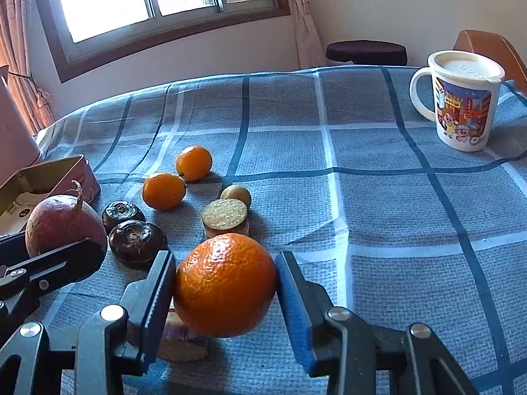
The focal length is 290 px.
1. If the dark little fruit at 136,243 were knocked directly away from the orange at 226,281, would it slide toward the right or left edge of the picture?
left
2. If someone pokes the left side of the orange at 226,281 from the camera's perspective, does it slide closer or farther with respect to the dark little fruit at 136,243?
farther
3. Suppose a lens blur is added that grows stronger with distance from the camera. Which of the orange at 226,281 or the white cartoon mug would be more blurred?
the white cartoon mug
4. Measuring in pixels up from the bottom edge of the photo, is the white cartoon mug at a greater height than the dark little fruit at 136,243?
yes
